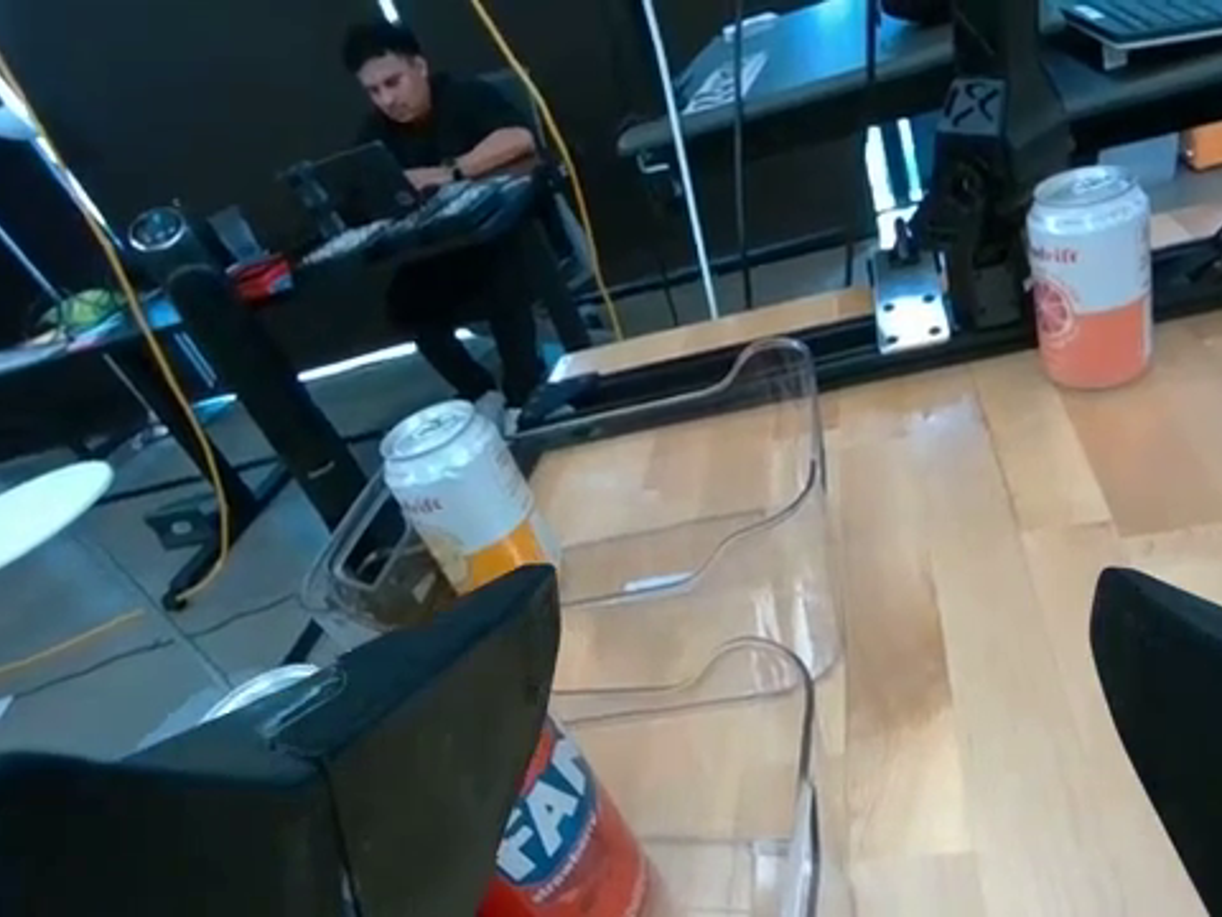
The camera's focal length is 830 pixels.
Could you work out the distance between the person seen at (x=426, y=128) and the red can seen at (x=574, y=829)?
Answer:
about 266.6 centimetres
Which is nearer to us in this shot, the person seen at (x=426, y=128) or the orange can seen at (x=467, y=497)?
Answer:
the orange can
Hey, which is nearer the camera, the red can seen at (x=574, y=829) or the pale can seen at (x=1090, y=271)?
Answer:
the red can
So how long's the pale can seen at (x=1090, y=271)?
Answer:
about 13.0 centimetres
